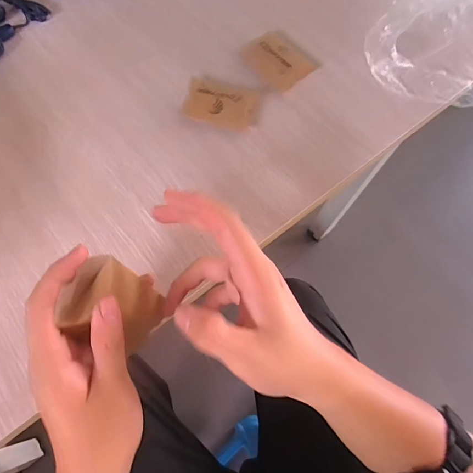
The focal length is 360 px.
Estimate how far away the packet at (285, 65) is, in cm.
38.9
